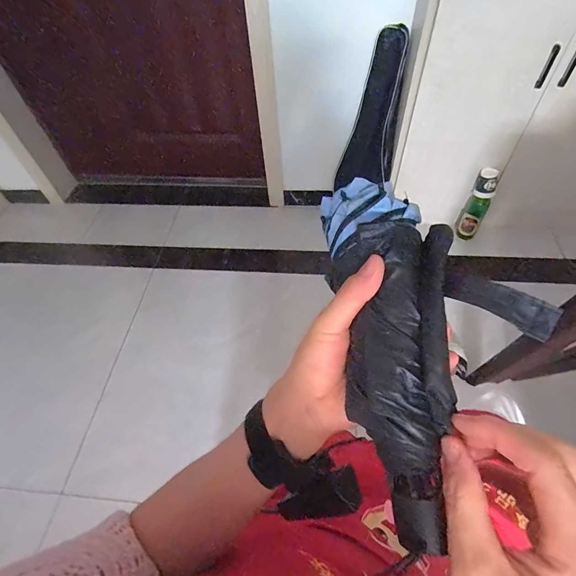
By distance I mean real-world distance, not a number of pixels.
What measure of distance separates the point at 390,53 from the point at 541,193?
745 mm

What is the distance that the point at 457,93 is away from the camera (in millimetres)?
1015

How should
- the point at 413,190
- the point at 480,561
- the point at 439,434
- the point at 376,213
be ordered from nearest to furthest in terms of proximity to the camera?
1. the point at 480,561
2. the point at 439,434
3. the point at 376,213
4. the point at 413,190

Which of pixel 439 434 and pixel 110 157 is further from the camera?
pixel 110 157

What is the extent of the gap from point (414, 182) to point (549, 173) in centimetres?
45.1

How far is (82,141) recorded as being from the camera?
1.458 metres

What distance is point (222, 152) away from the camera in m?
1.481

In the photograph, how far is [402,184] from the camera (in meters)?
1.267

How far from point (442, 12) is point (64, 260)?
1558 millimetres

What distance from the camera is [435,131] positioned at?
111.1 centimetres

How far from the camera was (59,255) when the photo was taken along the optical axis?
4.859 ft

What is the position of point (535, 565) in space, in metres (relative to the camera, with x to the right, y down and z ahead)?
(0.114, 0.128, 0.162)

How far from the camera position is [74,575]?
226mm

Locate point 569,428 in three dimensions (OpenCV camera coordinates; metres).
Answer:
(1.023, 0.510, 1.276)

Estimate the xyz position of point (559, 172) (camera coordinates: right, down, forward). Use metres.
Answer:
(0.931, -0.396, 1.206)

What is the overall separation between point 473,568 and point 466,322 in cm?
116.3

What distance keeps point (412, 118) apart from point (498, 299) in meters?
1.071

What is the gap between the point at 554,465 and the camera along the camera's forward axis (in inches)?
6.58

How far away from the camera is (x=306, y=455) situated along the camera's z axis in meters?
0.277

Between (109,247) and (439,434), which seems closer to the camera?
(439,434)

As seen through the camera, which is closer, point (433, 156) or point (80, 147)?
point (433, 156)

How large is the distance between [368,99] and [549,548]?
1.250m

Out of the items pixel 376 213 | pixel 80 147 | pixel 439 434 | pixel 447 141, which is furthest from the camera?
pixel 80 147
